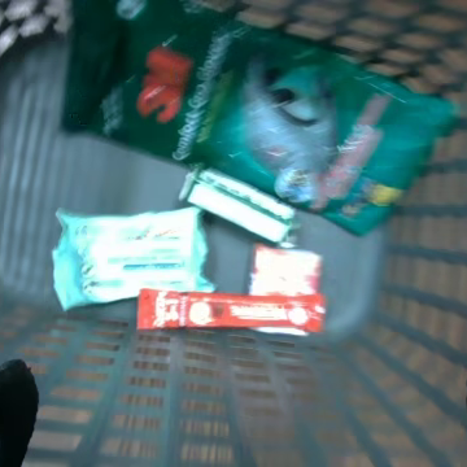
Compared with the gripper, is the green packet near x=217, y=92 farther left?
Yes.

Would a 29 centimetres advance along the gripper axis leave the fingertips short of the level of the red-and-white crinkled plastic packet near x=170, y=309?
No.

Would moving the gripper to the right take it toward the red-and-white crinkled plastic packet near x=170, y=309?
No.

